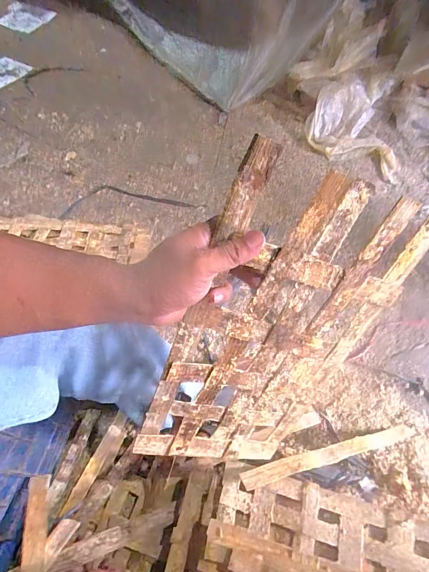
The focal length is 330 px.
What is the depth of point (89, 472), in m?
0.647
